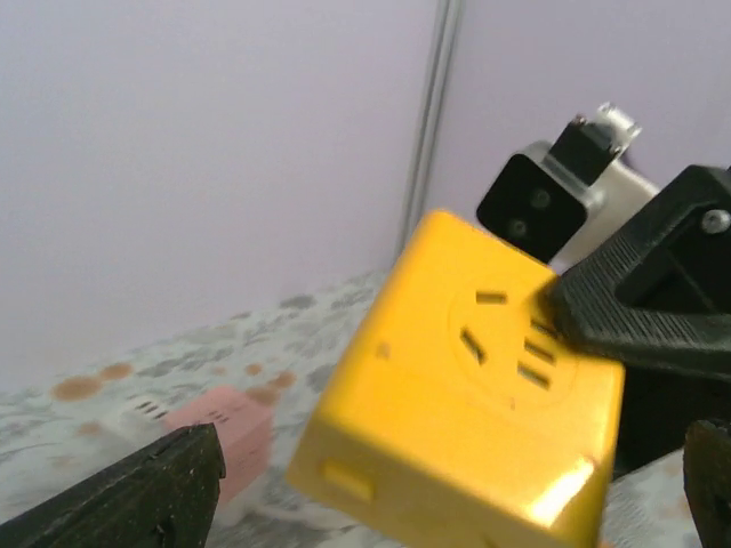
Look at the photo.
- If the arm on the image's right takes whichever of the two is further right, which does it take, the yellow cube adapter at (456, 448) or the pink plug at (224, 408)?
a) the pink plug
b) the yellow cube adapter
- b
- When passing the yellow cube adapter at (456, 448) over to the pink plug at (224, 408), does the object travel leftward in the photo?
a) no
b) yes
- b
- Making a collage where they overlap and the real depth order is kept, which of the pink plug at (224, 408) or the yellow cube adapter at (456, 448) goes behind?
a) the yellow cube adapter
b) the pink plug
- b
